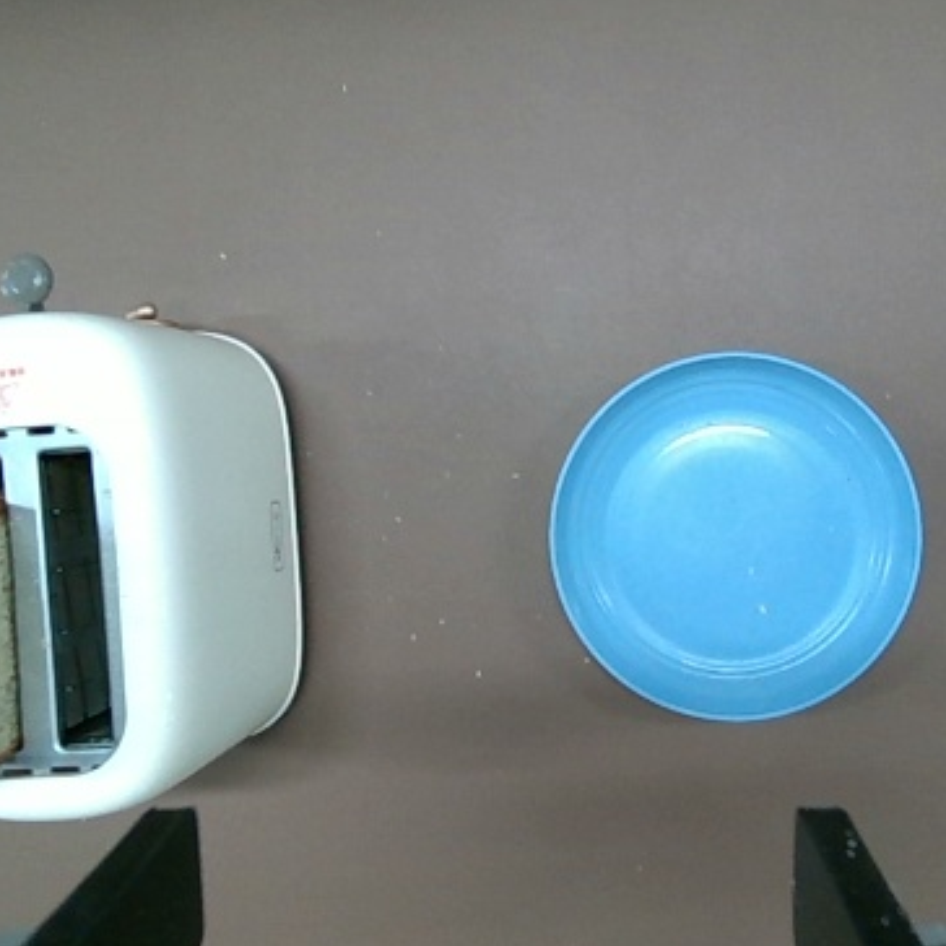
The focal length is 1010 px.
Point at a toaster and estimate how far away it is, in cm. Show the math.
Pixel: (131, 435)
Edge pixels: (77, 314), (115, 809)
Span in pixels = √((115 - 77)² + (809 - 314)²) = 496 px
Physical span ≈ 21.4 cm
Distance = focal length · physical span / span in pixels = 1010 · 21.4 / 496 = 43.6 cm
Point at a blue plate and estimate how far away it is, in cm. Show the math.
Pixel: (739, 502)
Edge pixels: (552, 536), (921, 536)
Span in pixels = 921 - 552 = 369 px
Physical span ≈ 19.8 cm
Distance = focal length · physical span / span in pixels = 1010 · 19.8 / 369 = 54.2 cm
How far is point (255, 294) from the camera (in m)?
0.588
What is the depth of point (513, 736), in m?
0.577
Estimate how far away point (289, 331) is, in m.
0.586
